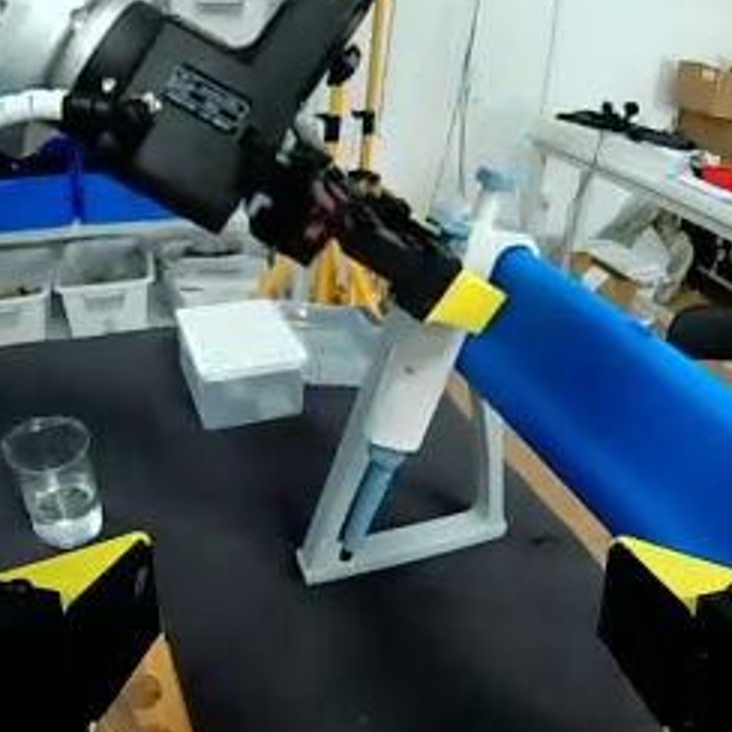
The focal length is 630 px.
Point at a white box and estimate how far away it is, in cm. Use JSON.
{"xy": [241, 358], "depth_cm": 57.1}
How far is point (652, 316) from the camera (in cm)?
225.5
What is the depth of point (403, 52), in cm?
236.4
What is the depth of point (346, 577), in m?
0.433
